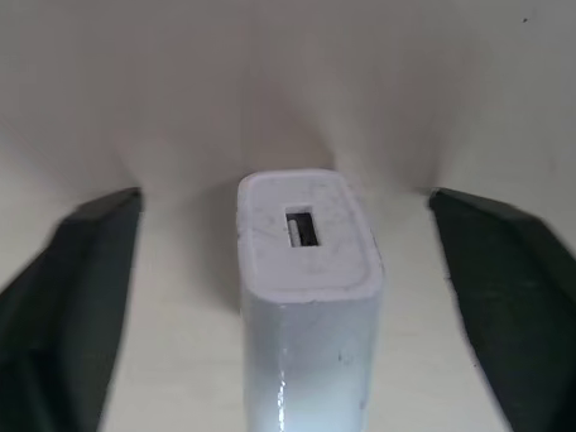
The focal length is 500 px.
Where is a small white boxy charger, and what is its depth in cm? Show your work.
Position in the image: (307, 300)
Edge pixels: (242, 322), (377, 317)
Size in the image = √((377 − 242)² + (322 − 317)²) = 135 px
Real size ≈ 2.1 cm
Distance = focal length × real size / size in the image = 500 × 2.1 / 135 = 7.8 cm
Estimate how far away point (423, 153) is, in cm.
10.1
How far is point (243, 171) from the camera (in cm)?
10.1
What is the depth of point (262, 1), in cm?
8.5
